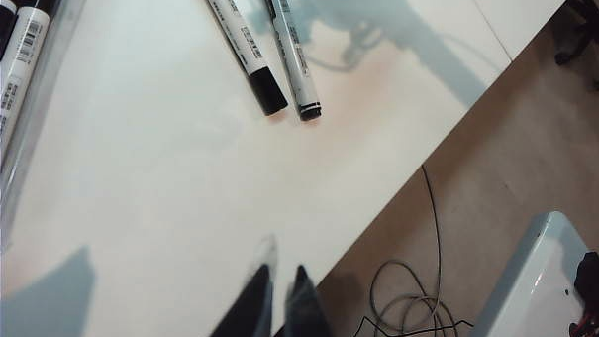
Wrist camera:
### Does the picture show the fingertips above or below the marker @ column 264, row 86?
Below.

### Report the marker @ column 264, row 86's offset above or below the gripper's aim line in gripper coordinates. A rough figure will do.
Down: 6 cm.

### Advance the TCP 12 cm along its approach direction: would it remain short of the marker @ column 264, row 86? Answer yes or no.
Yes.

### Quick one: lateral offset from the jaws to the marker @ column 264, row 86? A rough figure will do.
Left: 3 cm.

